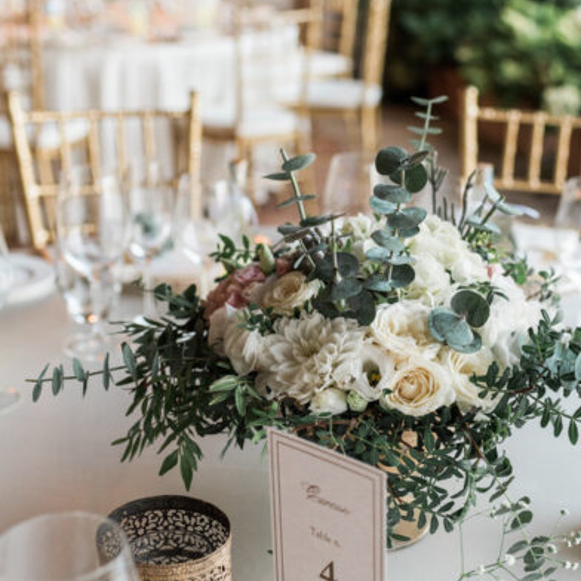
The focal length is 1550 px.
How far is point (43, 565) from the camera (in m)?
1.204
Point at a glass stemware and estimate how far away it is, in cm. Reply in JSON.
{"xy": [91, 243], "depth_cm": 180.7}
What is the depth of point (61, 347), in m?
1.799
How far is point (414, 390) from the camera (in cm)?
135.1
